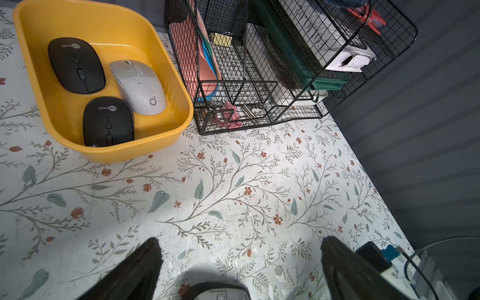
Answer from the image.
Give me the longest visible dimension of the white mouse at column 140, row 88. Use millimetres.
92 mm

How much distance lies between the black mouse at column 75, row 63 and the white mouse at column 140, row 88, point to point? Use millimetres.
91 mm

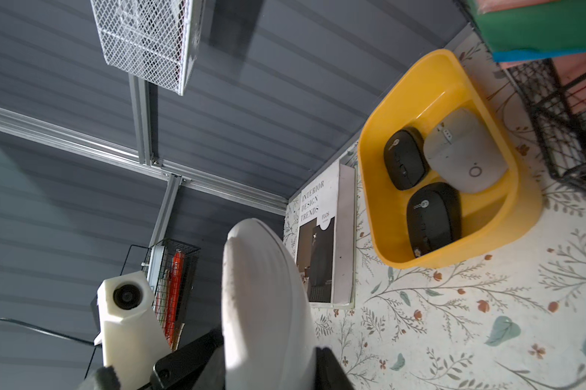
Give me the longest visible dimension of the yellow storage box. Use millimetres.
236 mm

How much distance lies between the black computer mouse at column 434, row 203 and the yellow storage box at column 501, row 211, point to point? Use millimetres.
95 mm

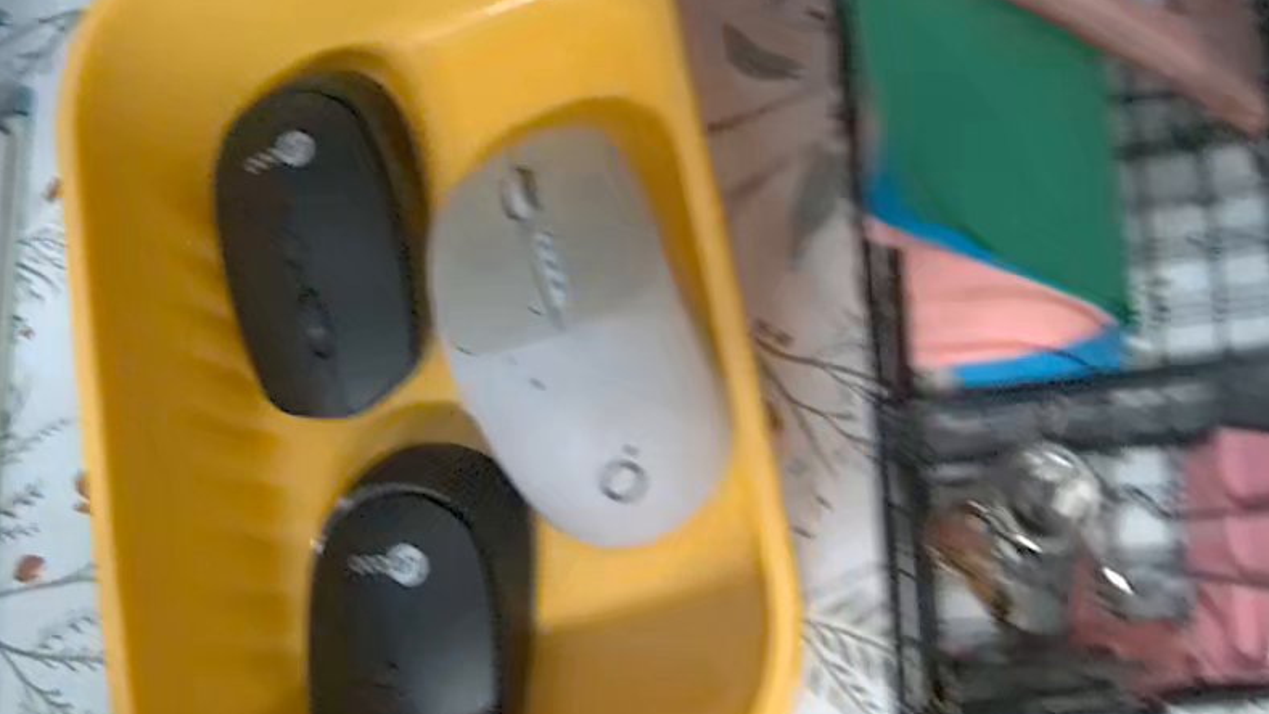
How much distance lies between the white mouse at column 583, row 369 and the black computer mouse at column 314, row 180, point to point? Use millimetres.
99 mm

